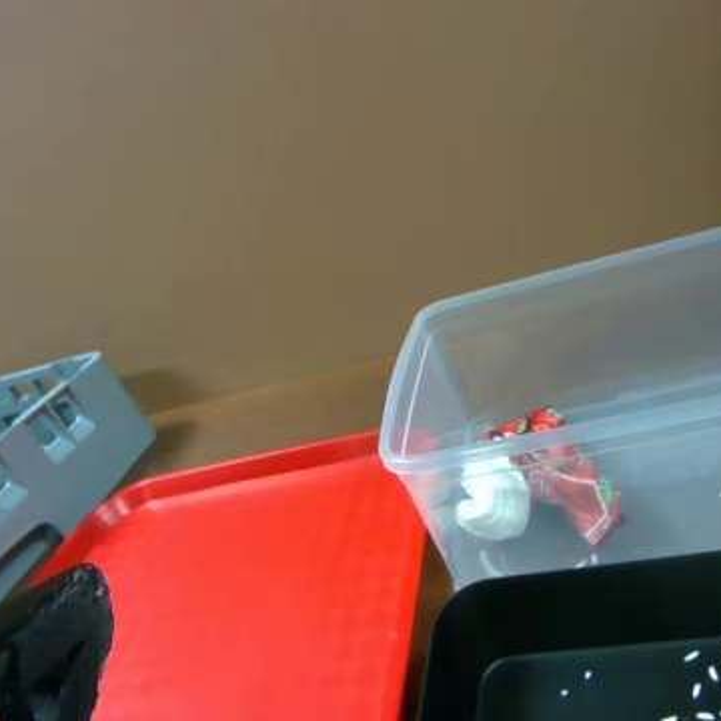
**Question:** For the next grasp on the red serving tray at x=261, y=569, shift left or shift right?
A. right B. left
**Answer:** B

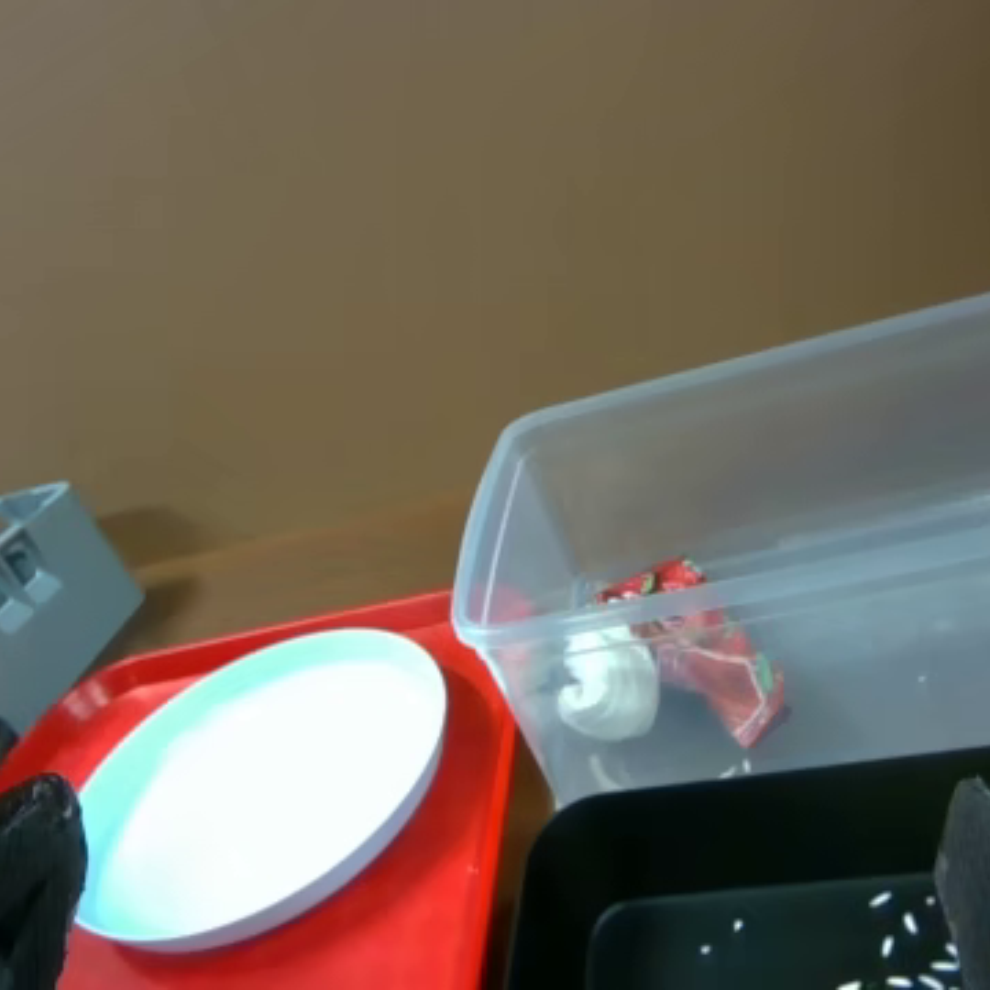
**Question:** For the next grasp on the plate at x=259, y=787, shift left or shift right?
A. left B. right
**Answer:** A

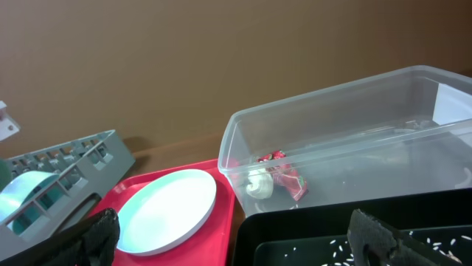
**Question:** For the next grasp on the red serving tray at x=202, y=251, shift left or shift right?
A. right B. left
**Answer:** B

